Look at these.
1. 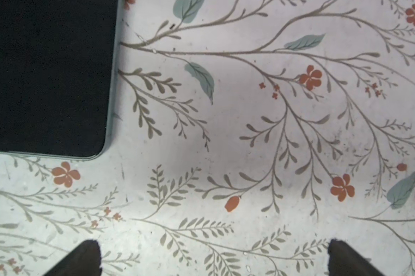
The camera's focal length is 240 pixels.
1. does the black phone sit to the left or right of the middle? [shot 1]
left
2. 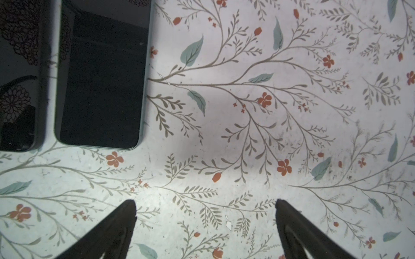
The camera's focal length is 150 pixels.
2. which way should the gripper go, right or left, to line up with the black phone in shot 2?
left
